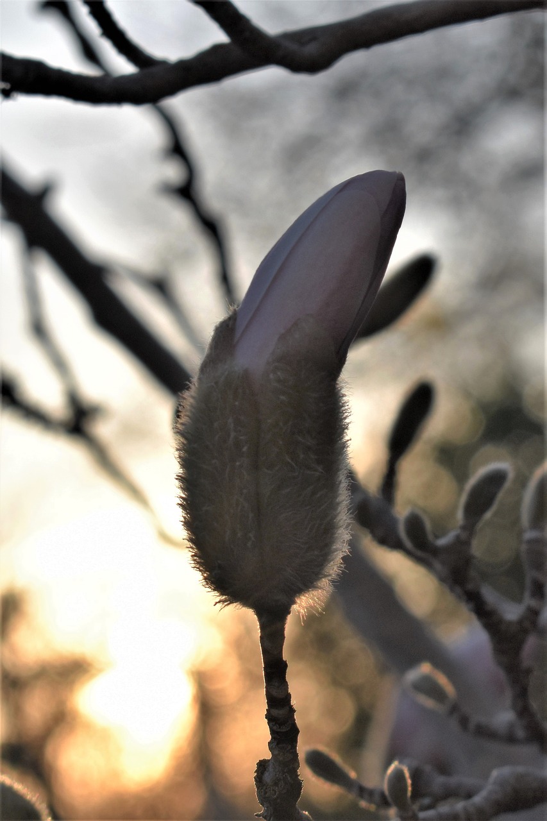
Operator: Estimate how far from the lens pixel (446, 558) is. Give it in centimeters. No need to be exact. Answer in a sentence.
Robot: I'd say 20 centimeters.
Operator: Would the smaller flower bud seen at (482, 494) be farther from the viewpoint than pixel (249, 312)? Reply YES or NO.
Robot: YES
Operator: How far are the smaller flower bud seen at (482, 494) and pixel (249, 312) from each other, in centimeters? No need to be exact. Answer in a sentence.
Robot: The distance is about 7 centimeters.
Operator: More than 7 centimeters between the camera and pixel (229, 507)? Reply YES or NO.
Robot: YES
Operator: What depth would a depth sensor at the camera report for pixel (274, 542), in centimeters? No need to be exact. Tell me briefly.
Robot: Somewhere near 14 centimeters.
